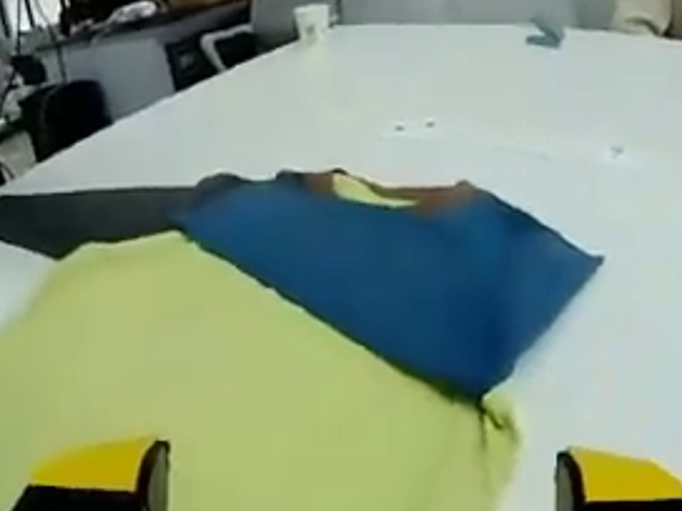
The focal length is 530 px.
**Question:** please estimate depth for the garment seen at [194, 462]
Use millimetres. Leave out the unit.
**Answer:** 240

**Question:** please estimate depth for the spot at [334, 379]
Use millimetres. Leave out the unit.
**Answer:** 275

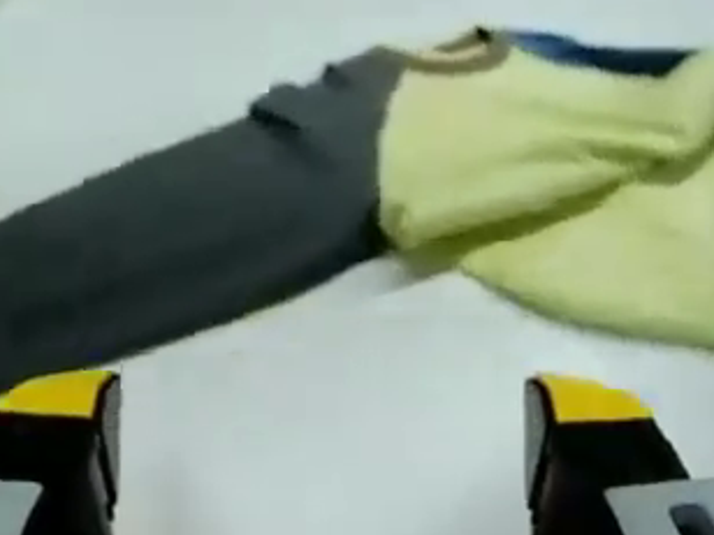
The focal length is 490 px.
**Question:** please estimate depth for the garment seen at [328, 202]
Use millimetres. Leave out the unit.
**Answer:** 237

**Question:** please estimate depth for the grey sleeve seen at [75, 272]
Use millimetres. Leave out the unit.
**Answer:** 195

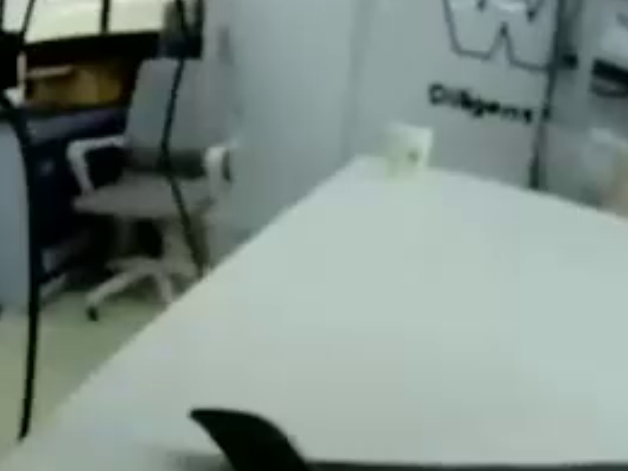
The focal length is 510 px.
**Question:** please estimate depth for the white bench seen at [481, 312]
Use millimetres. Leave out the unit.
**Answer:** 339

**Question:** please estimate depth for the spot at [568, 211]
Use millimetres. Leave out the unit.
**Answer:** 817

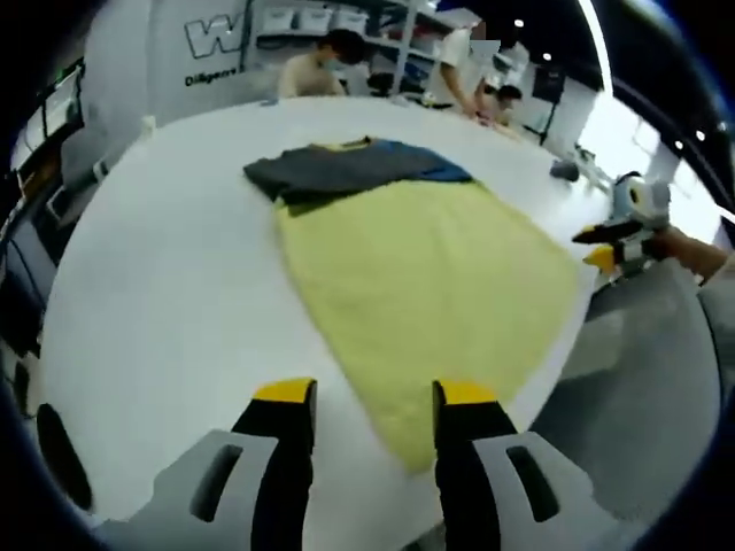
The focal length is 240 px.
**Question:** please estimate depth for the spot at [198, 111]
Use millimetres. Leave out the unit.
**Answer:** 1512

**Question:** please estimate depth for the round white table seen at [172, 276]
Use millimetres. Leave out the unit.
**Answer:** 169

